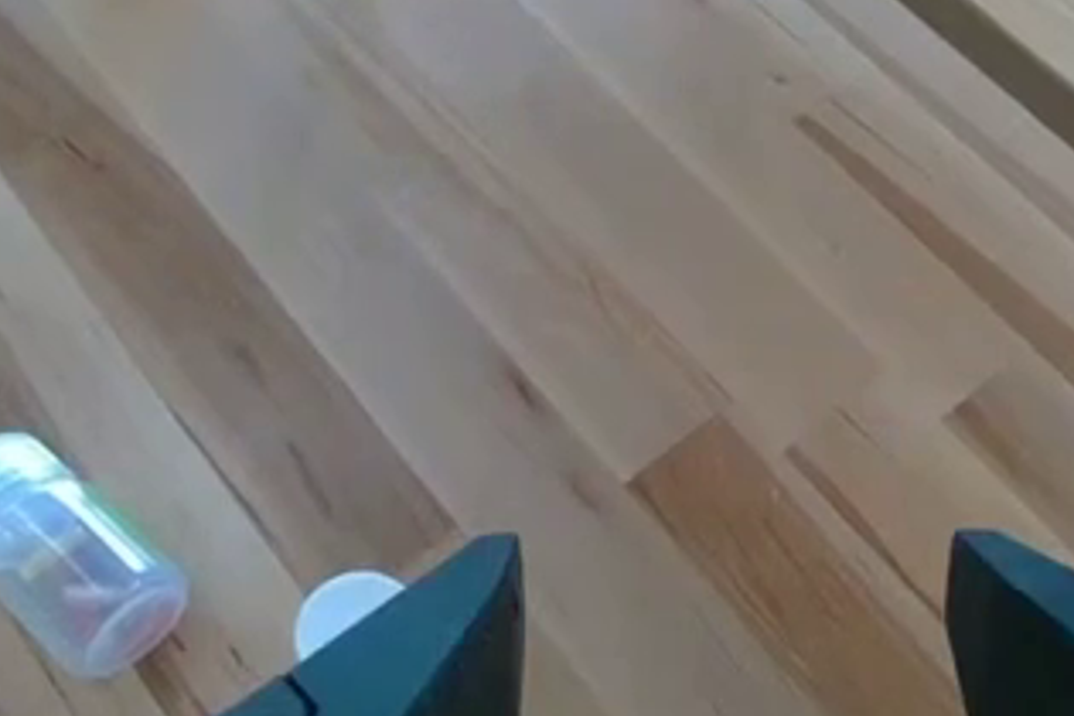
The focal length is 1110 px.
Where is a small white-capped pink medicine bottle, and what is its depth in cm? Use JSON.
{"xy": [56, 550], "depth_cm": 26.8}
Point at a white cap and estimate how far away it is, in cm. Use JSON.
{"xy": [8, 458], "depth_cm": 27.5}
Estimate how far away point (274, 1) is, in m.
0.39
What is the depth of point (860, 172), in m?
0.38
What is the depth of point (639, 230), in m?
0.36
